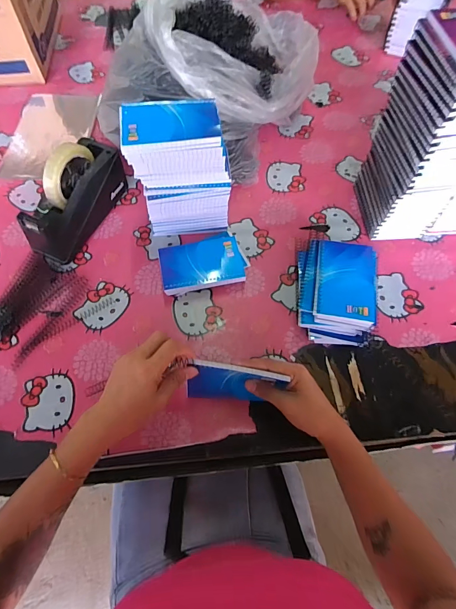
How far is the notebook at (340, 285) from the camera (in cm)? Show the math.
Edges: (345, 242), (346, 325)
Actual span: about 12.3 cm
Apparent span = sqrt((346 - 345)^2 + (325 - 242)^2) = 83 px
Focal length: about 360 px
Depth = focal length * actual span / apparent span = 360 * 12.3 / 83 = 53.3 cm
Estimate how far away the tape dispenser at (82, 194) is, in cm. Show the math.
Edges: (117, 149), (33, 251)
Actual span: about 22.4 cm
Apparent span = sqrt((117 - 33)^2 + (251 - 149)^2) = 132 px
Depth = focal length * actual span / apparent span = 360 * 22.4 / 132 = 61.1 cm
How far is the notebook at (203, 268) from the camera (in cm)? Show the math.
Edges: (161, 277), (246, 259)
Actual span: about 14.5 cm
Apparent span = sqrt((246 - 161)^2 + (277 - 259)^2) = 87 px
Depth = focal length * actual span / apparent span = 360 * 14.5 / 87 = 60.0 cm
